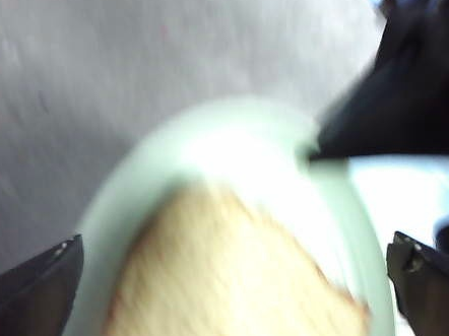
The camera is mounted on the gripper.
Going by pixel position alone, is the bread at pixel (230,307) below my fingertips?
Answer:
yes
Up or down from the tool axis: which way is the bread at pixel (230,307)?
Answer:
down
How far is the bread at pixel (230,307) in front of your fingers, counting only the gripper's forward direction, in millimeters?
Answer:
17
